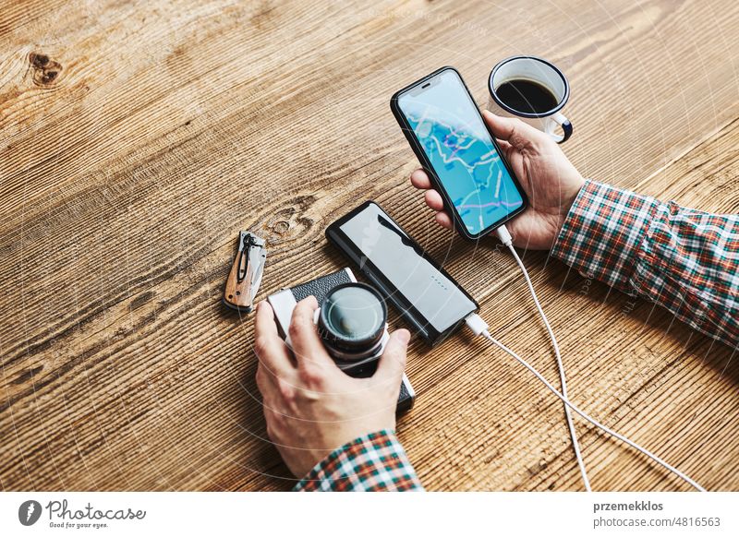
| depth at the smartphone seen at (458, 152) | 644 millimetres |
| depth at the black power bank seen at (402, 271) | 630 millimetres |
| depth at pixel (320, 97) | 711 millimetres |
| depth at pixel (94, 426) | 584 millimetres |
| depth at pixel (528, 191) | 663 millimetres |
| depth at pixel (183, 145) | 684 millimetres |
